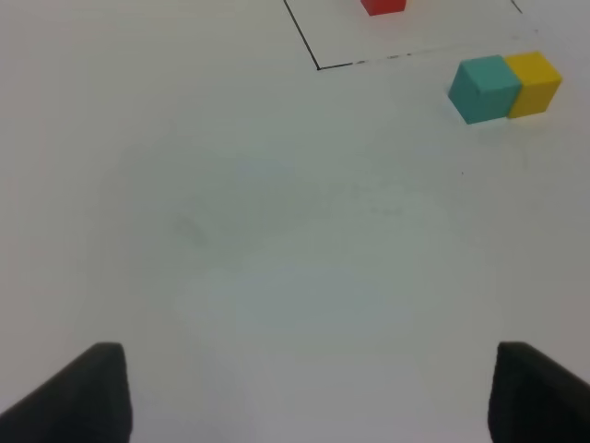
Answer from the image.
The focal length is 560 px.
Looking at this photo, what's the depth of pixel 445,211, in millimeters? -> About 393 mm
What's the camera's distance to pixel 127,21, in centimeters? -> About 49.9 cm
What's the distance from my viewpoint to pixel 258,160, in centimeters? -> About 41.4 cm
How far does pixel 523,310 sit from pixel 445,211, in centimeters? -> About 8.3 cm
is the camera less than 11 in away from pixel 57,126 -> No
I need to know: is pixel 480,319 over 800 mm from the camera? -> No
